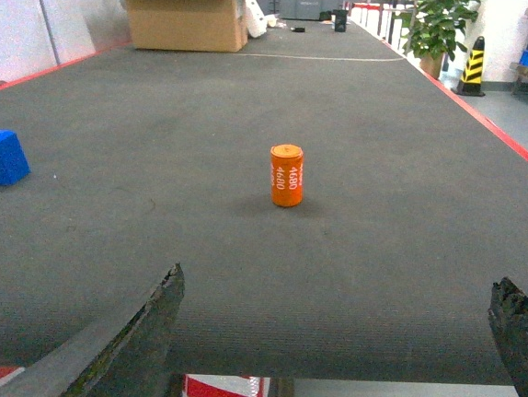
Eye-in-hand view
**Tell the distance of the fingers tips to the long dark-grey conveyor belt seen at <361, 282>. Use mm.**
324 millimeters

